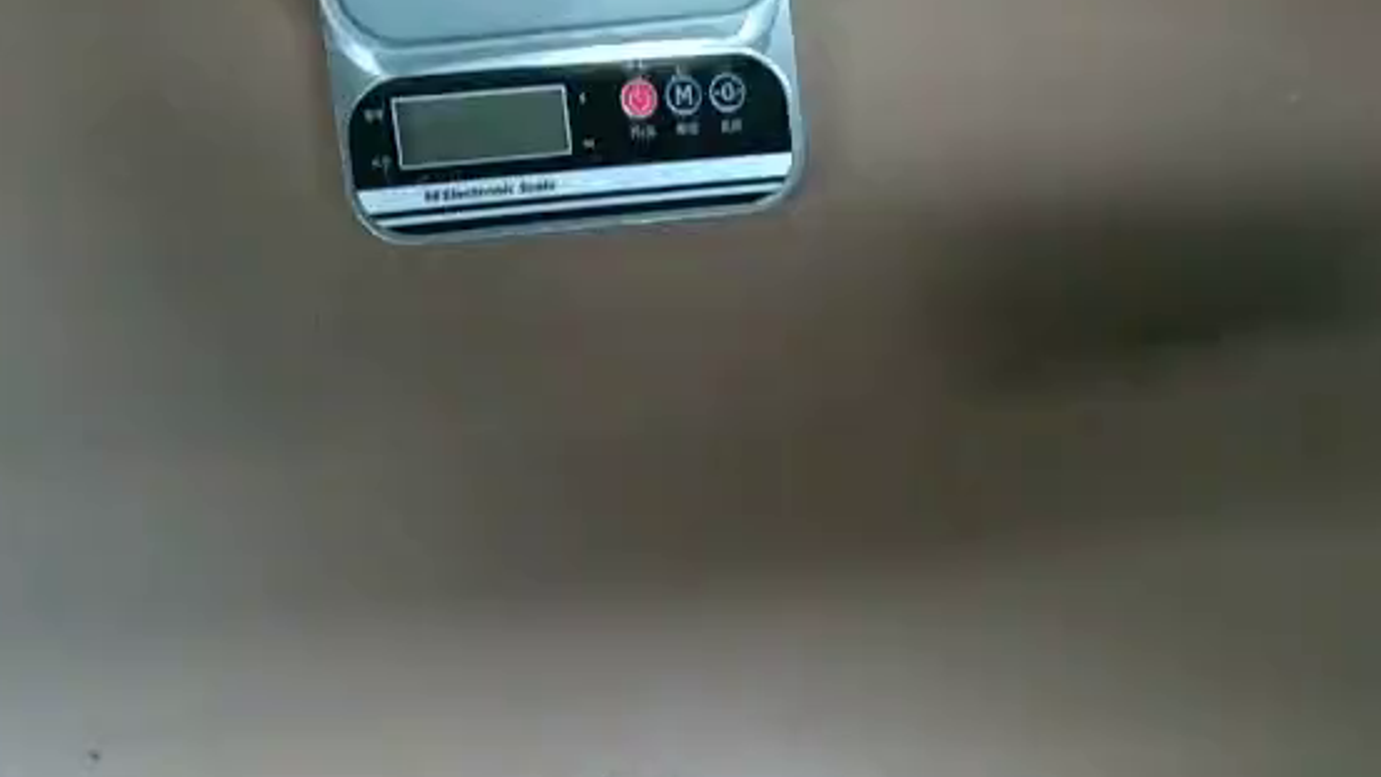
Please estimate the real-world length of the display strip, taking its longest visible dimension. Tell me briefly. I'd say 54 mm.
Let's figure out how wide the display strip is. Tell me briefly. Best guess: 23 mm.
